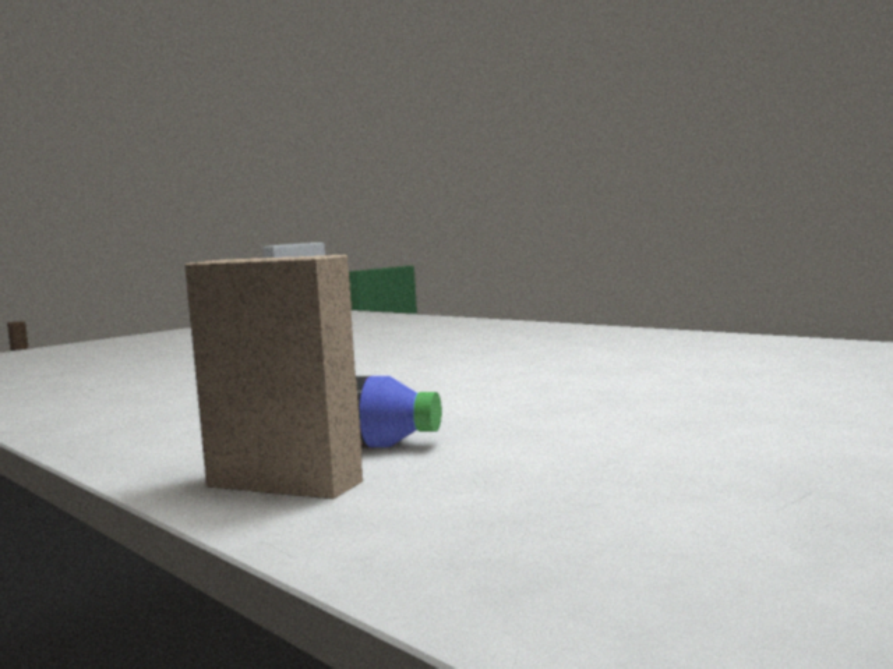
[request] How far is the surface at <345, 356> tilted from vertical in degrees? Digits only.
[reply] 0
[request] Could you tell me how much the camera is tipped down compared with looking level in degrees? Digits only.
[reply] 7
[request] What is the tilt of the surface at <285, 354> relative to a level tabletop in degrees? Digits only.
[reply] 90
